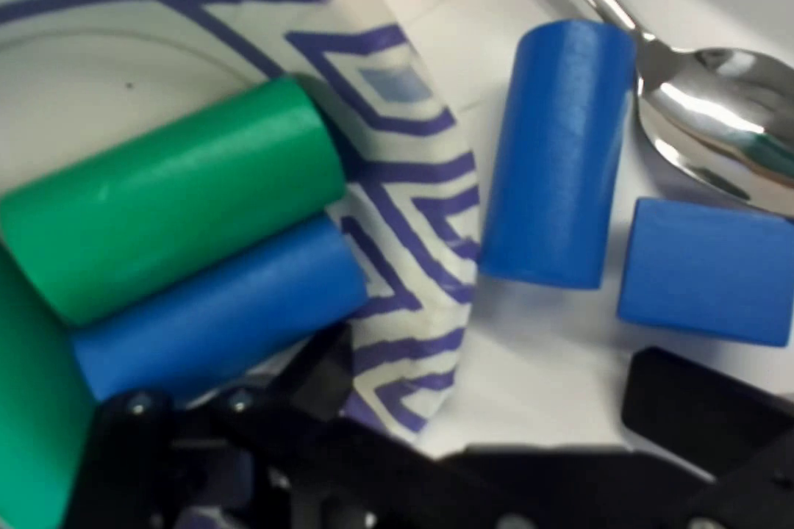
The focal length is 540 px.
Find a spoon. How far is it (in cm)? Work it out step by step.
Position in the image: (734, 124)
Edges: (691, 176), (738, 48)
Span in pixels = √((738 - 691)² + (176 - 48)²) = 136 px
Real span ≈ 3.7 cm
Depth = focal length · real span / span in pixels = 540 · 3.7 / 136 = 14.7 cm
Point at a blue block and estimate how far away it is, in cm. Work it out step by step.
Position in the image: (711, 272)
Edges: (701, 334), (722, 208)
Span in pixels = √((722 - 701)² + (334 - 208)²) = 128 px
Real span ≈ 3.0 cm
Depth = focal length · real span / span in pixels = 540 · 3.0 / 128 = 12.7 cm
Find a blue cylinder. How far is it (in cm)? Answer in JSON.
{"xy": [558, 153], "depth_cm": 12.7}
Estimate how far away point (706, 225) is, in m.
0.126
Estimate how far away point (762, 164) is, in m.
0.142
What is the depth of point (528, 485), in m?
0.087
